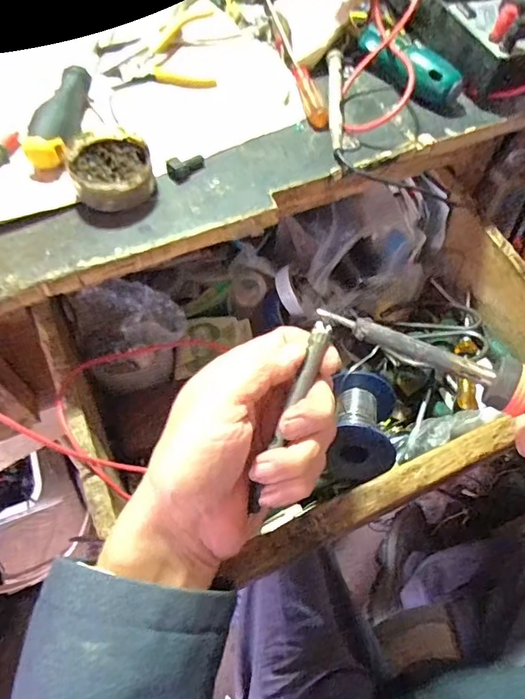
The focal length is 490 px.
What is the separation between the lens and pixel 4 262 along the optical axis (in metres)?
0.308

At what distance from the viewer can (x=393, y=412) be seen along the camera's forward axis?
461mm

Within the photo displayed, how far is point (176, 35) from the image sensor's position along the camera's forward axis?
41.1 cm

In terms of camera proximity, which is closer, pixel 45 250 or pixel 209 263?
pixel 45 250

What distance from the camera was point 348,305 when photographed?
496 millimetres

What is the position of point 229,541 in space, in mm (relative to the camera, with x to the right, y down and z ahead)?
(-18, 103, 262)

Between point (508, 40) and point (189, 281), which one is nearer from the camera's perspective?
point (508, 40)

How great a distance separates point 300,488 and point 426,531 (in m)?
0.804

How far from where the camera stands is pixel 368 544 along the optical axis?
1.093 m

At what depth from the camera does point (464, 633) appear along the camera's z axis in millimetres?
507

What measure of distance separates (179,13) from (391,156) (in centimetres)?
23.6

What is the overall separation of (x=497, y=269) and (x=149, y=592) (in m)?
0.383

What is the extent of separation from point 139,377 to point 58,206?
16.3 cm

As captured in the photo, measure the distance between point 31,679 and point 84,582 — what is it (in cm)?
5.2

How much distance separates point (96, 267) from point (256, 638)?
15.94 inches

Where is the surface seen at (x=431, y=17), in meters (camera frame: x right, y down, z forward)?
(0.137, -0.270, 0.398)

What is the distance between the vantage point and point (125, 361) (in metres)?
0.421

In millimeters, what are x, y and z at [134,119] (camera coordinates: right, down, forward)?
(-97, -174, 371)

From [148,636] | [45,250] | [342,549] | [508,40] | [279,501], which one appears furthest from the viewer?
[342,549]

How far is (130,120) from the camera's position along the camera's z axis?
371mm

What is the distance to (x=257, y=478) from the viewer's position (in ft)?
0.846

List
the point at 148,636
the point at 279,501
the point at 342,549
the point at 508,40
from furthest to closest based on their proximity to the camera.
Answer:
the point at 342,549, the point at 508,40, the point at 279,501, the point at 148,636

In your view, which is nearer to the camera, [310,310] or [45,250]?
[45,250]
